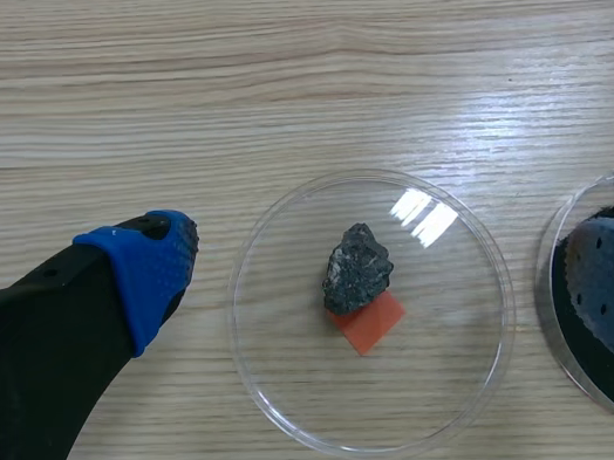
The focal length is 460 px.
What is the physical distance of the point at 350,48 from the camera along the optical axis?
0.184 meters

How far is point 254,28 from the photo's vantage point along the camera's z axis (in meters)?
0.188

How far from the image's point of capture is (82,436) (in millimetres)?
157

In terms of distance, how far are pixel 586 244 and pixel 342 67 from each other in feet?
0.383

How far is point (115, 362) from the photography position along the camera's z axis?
3.62 inches

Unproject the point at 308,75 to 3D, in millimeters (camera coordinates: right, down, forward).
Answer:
(1, -61, 182)

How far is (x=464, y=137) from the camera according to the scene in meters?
0.173

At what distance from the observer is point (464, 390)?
0.504 feet

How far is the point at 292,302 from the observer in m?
0.163

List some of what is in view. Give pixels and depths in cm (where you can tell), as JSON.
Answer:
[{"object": "clear dish", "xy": [290, 409]}, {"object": "dark stone", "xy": [356, 268], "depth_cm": 14.7}]

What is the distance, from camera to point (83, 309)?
8.2cm

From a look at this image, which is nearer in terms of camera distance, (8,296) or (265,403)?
(8,296)

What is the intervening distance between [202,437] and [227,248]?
6.5 cm

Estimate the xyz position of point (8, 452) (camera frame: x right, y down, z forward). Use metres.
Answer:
(-0.042, 0.031, 0.066)

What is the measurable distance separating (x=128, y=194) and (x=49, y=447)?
0.379 feet

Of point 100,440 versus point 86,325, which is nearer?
point 86,325

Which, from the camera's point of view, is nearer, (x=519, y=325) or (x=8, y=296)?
(x=8, y=296)

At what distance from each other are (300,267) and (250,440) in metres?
0.061
